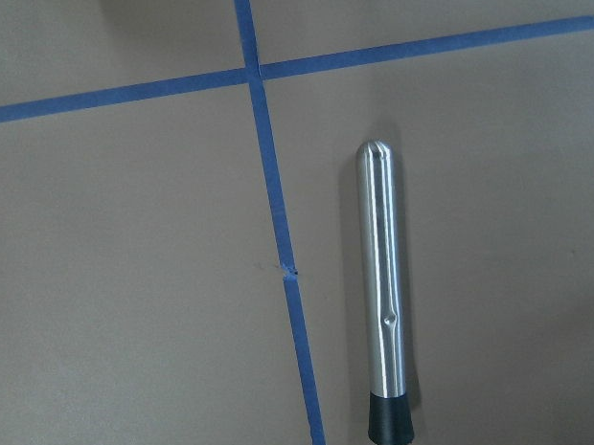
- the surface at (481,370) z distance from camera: 33.1 centimetres
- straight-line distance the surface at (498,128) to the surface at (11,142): 32.5 centimetres
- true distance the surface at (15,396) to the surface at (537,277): 38.2 centimetres
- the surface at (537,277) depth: 32.4 centimetres
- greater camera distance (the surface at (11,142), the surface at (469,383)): the surface at (469,383)
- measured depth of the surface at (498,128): 30.8 centimetres
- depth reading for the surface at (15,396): 31.0 centimetres
